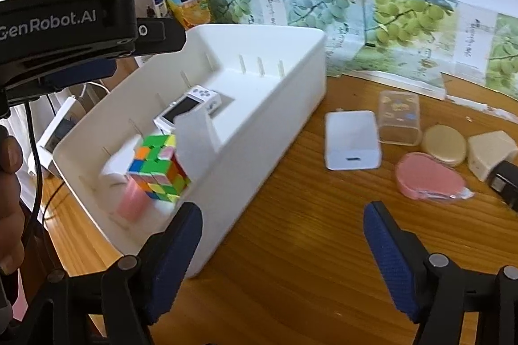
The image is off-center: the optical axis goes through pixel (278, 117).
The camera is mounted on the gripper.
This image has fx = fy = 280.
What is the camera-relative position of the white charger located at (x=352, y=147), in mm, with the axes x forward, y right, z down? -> (259, 65, 13)
